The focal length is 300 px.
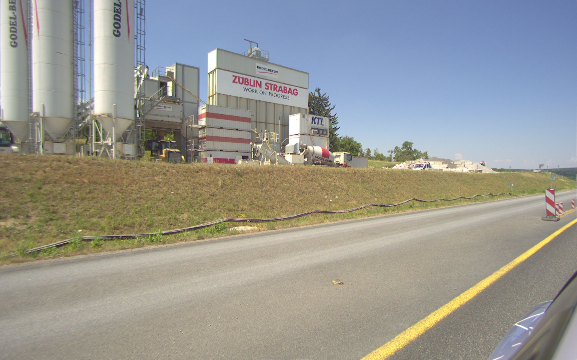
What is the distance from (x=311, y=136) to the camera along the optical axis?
144 feet

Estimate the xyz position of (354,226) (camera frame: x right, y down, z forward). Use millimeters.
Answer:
(2223, 1520, 9503)

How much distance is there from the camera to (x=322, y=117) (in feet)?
148

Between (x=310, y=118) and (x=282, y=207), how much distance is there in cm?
3145

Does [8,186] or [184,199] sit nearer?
[8,186]

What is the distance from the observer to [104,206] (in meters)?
9.77

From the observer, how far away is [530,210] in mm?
14394

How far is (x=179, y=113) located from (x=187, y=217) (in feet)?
90.0

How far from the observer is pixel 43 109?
913 inches

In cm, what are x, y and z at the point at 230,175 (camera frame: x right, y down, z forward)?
(-264, -5, 1465)

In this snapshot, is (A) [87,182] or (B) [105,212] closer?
(B) [105,212]

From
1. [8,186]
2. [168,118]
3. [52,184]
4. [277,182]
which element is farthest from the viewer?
[168,118]

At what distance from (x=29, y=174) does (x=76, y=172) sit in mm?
1243

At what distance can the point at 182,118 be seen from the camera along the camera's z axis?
1437 inches

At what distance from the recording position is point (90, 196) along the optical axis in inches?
388

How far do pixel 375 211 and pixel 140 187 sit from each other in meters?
10.2

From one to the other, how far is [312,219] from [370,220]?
211cm

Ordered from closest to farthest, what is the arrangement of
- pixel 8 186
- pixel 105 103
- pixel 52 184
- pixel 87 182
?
pixel 8 186
pixel 52 184
pixel 87 182
pixel 105 103

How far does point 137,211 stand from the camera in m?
10.1

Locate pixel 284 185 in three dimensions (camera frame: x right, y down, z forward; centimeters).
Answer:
(1, 47, 1581)

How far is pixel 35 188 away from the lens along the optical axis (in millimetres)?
9205

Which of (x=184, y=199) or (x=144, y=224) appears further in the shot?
(x=184, y=199)

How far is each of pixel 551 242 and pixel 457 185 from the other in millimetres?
25026
